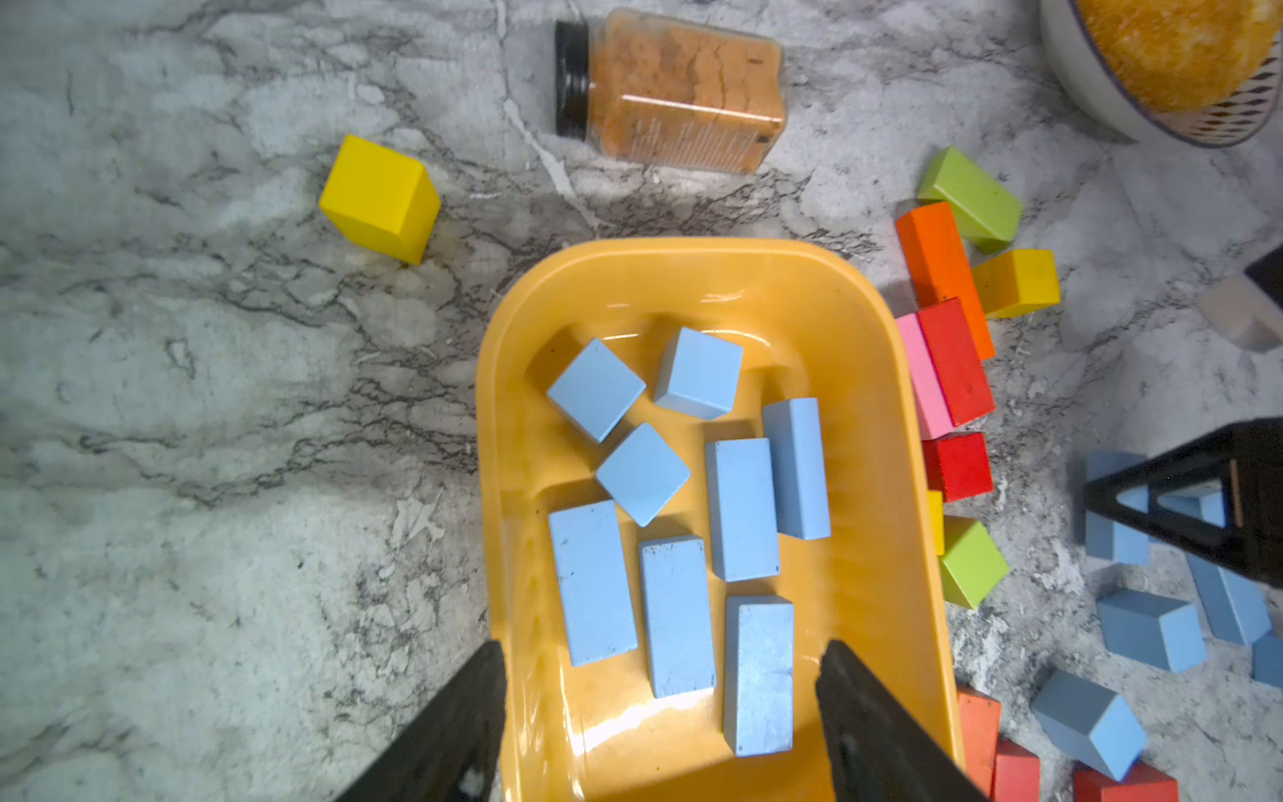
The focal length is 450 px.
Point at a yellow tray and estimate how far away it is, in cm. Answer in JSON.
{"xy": [595, 739], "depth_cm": 19.5}
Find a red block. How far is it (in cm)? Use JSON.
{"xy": [951, 346], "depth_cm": 22.7}
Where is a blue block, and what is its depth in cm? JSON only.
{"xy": [674, 572], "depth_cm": 19.5}
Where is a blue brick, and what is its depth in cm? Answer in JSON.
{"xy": [595, 597], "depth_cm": 18.7}
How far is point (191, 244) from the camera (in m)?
0.180
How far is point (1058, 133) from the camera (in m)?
0.300
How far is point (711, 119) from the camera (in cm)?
19.8
